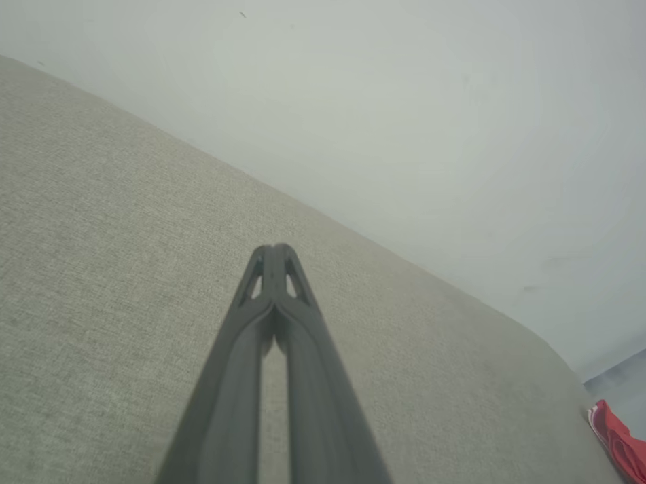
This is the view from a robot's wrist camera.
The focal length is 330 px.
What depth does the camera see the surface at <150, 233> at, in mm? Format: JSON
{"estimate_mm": 255}
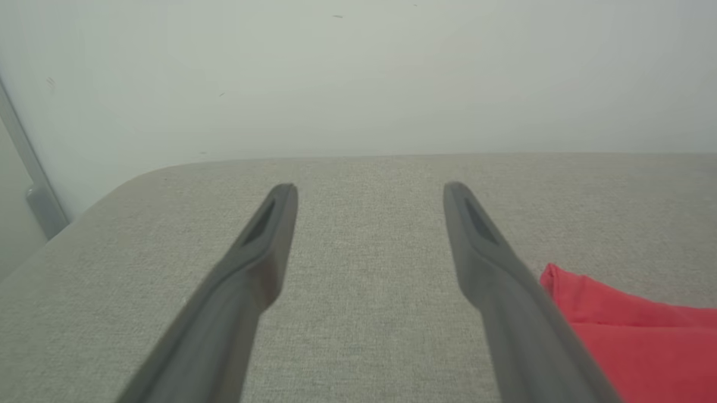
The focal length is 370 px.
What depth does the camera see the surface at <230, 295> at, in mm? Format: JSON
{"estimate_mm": 76}
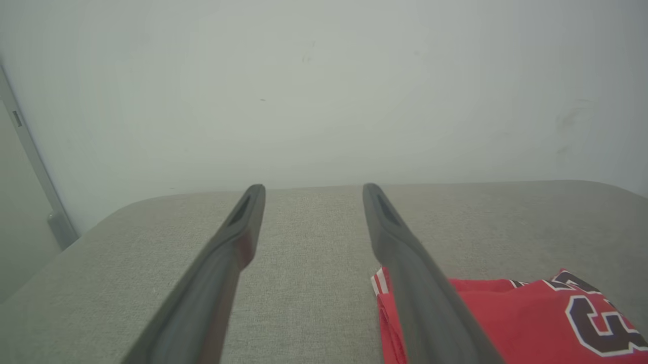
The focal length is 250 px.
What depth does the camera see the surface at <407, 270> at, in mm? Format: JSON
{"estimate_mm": 67}
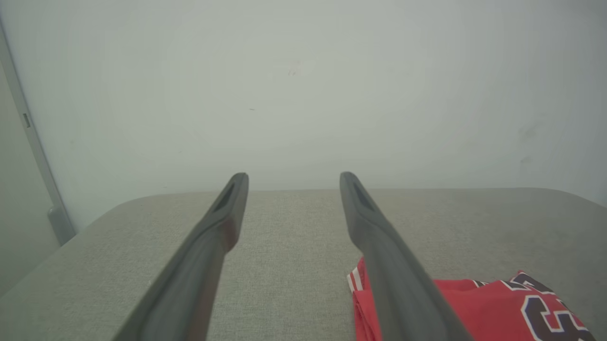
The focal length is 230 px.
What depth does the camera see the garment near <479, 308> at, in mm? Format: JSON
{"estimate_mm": 216}
